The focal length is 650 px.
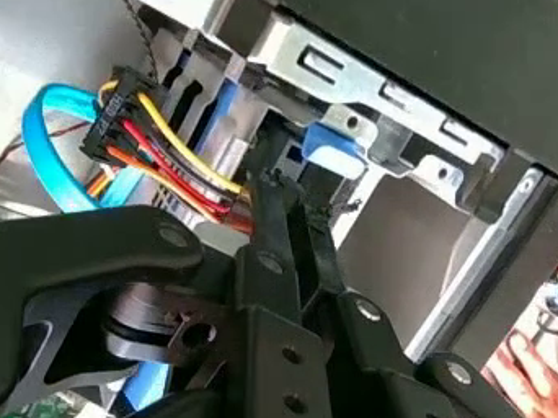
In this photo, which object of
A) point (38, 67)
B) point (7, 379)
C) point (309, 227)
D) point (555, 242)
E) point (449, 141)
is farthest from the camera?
point (38, 67)

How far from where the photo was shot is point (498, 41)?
0.167 metres

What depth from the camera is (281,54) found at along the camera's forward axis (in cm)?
15.2

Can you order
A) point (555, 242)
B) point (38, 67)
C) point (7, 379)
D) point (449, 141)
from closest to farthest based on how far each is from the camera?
point (7, 379)
point (449, 141)
point (555, 242)
point (38, 67)

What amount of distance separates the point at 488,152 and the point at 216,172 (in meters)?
0.078

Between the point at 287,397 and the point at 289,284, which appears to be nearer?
the point at 287,397

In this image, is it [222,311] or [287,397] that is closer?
[287,397]

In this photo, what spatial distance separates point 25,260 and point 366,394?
0.186ft

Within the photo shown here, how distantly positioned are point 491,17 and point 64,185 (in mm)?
111

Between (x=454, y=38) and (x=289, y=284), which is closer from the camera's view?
(x=289, y=284)

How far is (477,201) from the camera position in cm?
19.4

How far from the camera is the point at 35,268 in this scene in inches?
3.40

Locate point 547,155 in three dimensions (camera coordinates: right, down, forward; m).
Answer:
(0.074, -0.014, 0.187)

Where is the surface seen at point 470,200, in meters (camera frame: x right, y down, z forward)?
(0.056, -0.002, 0.196)

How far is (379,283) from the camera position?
263 mm

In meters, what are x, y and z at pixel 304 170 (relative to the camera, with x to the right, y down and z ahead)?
(0.007, -0.010, 0.184)

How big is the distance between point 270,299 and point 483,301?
113mm

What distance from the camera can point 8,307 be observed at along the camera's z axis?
0.077m

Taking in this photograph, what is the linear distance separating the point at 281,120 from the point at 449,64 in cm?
4.6

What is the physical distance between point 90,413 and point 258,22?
194 mm

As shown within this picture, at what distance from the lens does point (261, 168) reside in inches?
7.19

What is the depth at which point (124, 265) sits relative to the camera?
0.099 m

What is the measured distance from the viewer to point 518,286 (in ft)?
0.668
